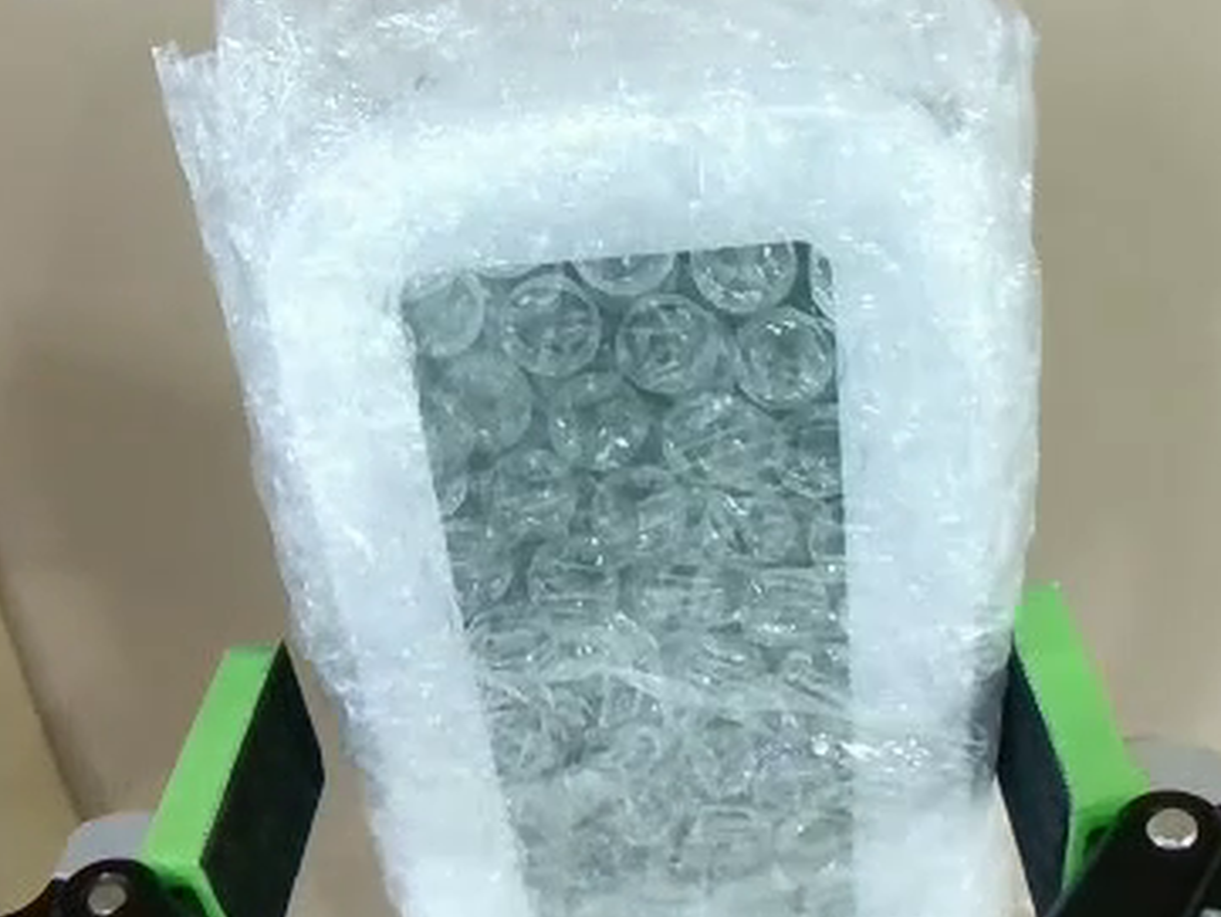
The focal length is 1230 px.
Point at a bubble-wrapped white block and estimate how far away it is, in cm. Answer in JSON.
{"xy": [576, 245], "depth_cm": 10.8}
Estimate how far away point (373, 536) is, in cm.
12.0
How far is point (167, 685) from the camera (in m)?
0.20
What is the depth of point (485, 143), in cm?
10.5
